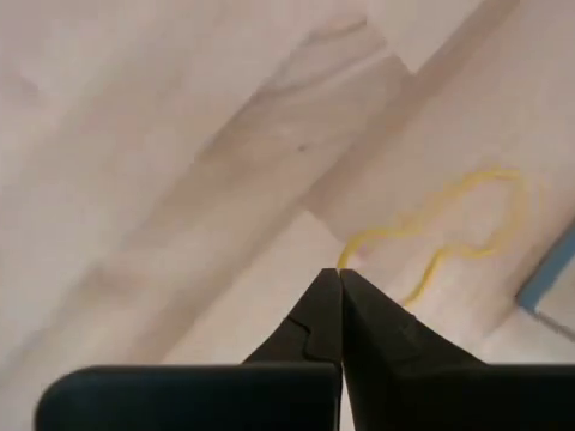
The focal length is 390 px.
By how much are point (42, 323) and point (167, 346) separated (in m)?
0.049

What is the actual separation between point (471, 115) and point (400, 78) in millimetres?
40

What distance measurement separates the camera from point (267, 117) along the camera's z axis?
15.8 centimetres

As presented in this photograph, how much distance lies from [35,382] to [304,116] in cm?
15.5

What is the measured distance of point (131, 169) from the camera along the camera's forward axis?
0.499 feet

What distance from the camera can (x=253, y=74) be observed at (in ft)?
0.503

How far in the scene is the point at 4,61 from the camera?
5.38 inches

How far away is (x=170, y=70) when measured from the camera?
14.7 centimetres

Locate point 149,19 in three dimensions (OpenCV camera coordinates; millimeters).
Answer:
(-50, -71, 142)

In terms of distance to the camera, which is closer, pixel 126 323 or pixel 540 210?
pixel 126 323

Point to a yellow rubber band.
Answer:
[454, 234]

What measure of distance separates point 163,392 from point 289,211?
0.135m

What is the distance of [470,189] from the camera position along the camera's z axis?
0.605 feet

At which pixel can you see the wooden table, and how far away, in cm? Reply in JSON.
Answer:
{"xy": [106, 144], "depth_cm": 14.8}

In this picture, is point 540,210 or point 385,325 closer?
point 385,325

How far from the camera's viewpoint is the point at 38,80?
0.140 metres

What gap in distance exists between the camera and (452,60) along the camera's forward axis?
168 mm

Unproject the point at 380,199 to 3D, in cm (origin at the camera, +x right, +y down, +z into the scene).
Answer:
(4.3, -0.7, 17.6)
